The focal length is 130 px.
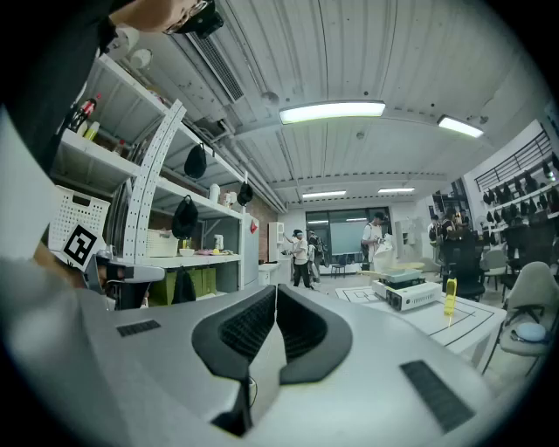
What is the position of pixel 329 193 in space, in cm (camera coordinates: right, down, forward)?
(140.1, -89.1, 348.9)

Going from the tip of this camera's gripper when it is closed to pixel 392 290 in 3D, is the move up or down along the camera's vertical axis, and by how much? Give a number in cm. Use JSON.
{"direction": "down", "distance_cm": 25.1}

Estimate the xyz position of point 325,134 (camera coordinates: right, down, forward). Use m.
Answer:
(0.795, -1.572, 1.957)

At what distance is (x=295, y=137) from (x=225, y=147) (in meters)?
1.202

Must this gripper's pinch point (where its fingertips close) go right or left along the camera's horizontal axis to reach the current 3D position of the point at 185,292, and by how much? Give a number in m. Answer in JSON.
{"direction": "left", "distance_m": 0.514}

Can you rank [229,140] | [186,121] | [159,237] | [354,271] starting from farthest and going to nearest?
1. [354,271]
2. [229,140]
3. [186,121]
4. [159,237]

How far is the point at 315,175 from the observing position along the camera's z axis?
10.958 feet

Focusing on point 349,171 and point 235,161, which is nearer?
point 235,161

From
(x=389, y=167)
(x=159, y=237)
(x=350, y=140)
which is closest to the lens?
(x=159, y=237)

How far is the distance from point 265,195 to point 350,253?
12.044 feet

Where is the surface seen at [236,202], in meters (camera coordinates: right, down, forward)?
(-0.514, -0.264, 1.506)

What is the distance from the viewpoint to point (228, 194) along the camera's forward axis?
1.282 m

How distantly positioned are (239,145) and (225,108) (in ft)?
2.484

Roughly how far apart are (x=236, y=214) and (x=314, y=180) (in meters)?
2.755

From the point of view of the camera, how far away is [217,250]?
1.038m

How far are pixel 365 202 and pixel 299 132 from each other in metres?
3.883

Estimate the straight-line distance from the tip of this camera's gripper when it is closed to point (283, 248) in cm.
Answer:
419.0

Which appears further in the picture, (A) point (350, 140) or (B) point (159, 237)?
(A) point (350, 140)

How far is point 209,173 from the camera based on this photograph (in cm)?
127.1

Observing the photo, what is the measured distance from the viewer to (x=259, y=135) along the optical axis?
6.604 feet

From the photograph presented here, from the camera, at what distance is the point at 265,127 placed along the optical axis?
1.610 m

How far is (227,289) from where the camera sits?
131.1 cm

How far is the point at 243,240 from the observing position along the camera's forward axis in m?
1.387

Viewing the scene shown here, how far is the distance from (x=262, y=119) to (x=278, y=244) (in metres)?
3.270

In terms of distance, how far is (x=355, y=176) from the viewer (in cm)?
310.4

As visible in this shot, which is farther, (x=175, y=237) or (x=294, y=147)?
(x=294, y=147)

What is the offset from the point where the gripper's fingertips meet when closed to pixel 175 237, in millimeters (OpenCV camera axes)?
(-588, 15, 535)
